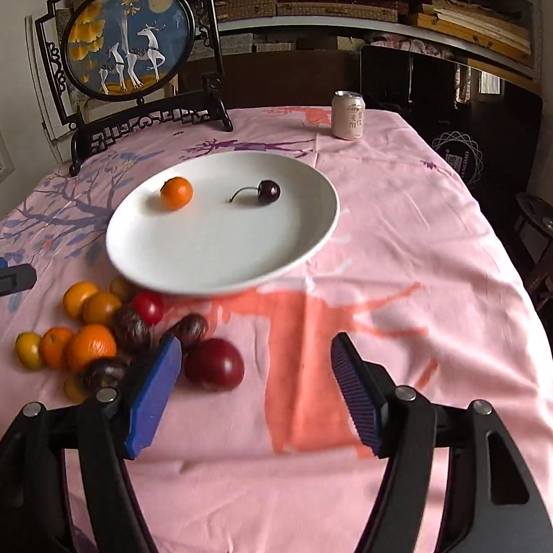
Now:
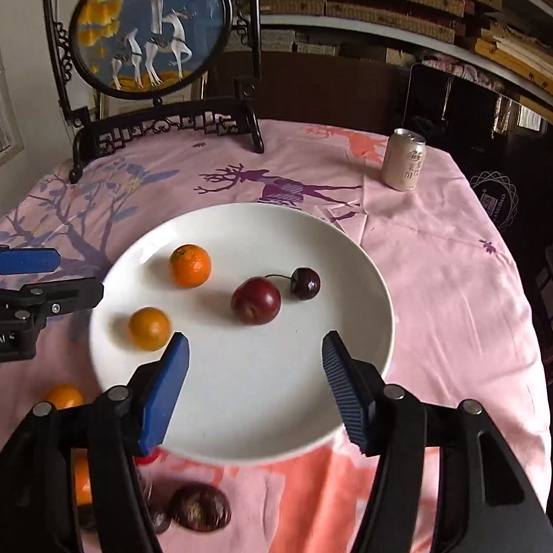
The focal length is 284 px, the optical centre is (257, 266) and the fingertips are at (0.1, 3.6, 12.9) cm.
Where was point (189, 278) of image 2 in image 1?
[178, 198]
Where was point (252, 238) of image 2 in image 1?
[225, 174]
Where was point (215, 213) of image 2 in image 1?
[194, 162]
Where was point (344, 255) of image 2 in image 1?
[299, 173]
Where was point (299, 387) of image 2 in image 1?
[272, 254]
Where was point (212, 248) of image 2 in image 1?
[193, 180]
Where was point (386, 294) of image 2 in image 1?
[335, 194]
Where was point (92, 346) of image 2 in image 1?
[110, 255]
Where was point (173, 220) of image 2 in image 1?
[161, 172]
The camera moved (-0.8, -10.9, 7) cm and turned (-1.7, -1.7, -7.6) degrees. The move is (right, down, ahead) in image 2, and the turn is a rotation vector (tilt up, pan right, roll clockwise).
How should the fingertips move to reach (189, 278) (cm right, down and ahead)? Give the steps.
Same point in image 1: (178, 198)
Lens distortion: small
Corrected for the turn = (178, 198) rotated by (1.7, 1.7, 7.6) degrees = (197, 180)
Shift in y = 180 - 278 = -98 px
Pixels from centre = 180 - 266 = -86 px
Depth = (focal length * move down - pixels from centre * move ahead) / shift = (284 * (-10.9) - (-86) * 7) / (-98) = (-3095.6 - (-602)) / (-98) = -2493.6 / (-98) = 25.4 cm
Right of the camera ~ -6.3 cm
Down from the camera ~ 1.1 cm
From the fingertips = (right, down, depth) - fingertips = (-6.3, 1.1, 25.4) - (0.1, 3.6, 12.9) = (-6.4, -2.5, 12.5) cm
If I closed now, would that point be between the fingertips? no
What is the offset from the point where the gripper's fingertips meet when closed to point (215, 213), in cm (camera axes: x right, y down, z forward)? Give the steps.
Same point in image 1: (194, 162)
Lens distortion: too large to triangulate
Depth ~ 30.1 cm
Right of the camera ~ -4.6 cm
Down from the camera ~ -5.8 cm
From the fingertips = (right, down, depth) - fingertips = (-4.6, -5.8, 30.1) - (0.1, 3.6, 12.9) = (-4.7, -9.4, 17.2) cm
If I closed now, would that point be between the fingertips? no
